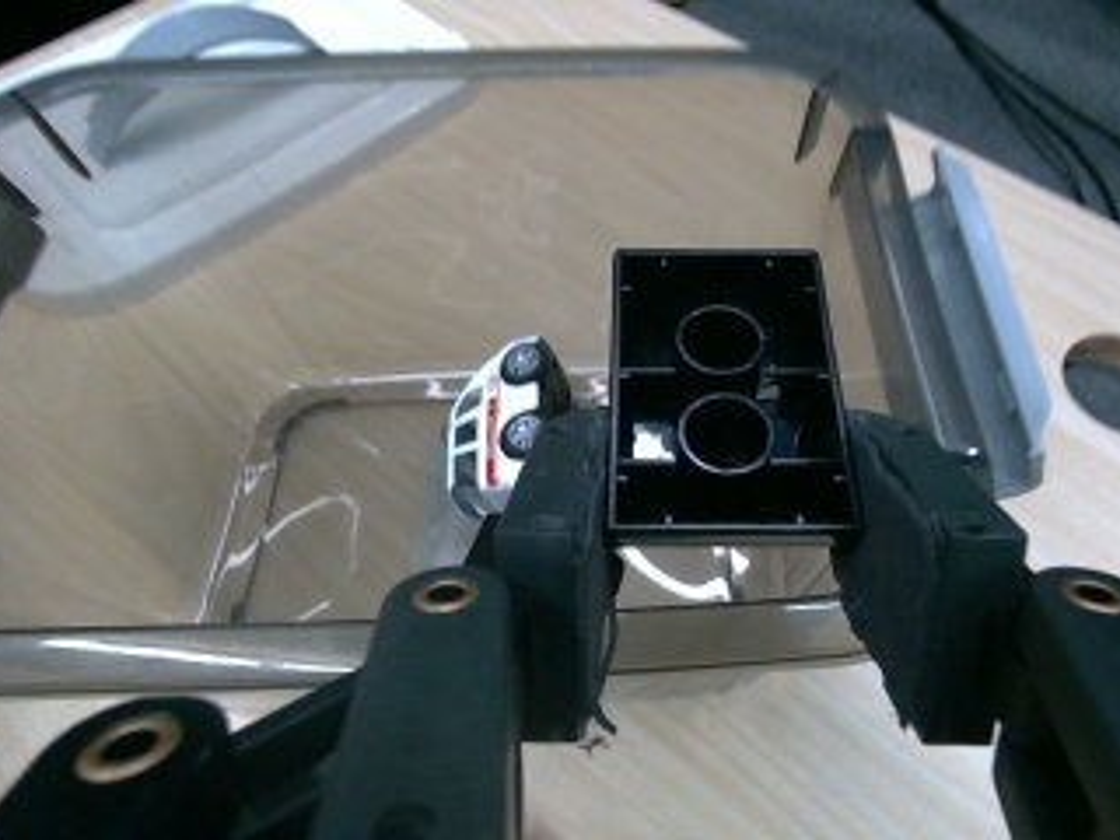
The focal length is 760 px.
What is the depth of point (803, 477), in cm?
9.0
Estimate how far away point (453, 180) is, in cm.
23.4
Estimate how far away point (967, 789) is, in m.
0.231
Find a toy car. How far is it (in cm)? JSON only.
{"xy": [516, 393], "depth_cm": 24.7}
